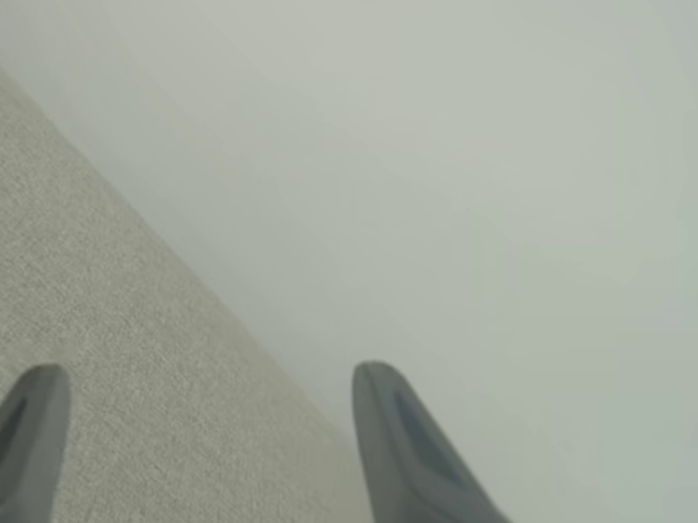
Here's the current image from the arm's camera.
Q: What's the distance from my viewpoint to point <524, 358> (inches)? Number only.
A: 28.6
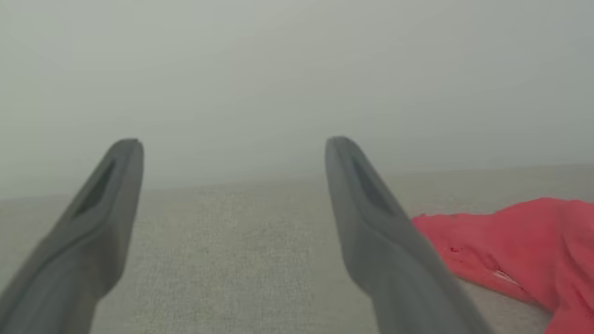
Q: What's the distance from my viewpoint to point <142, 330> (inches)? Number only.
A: 11.9
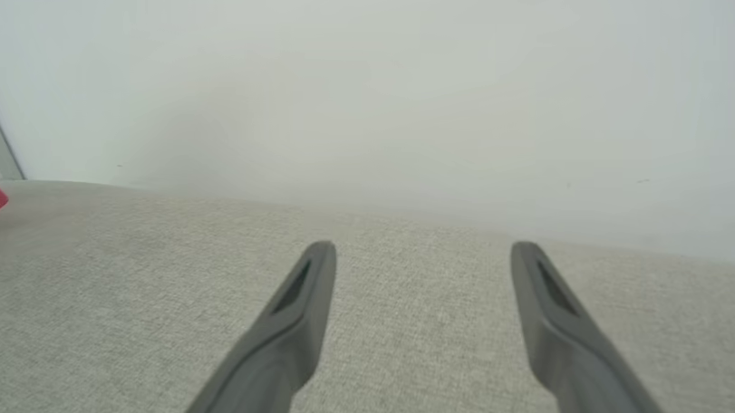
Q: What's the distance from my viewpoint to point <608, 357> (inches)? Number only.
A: 2.7
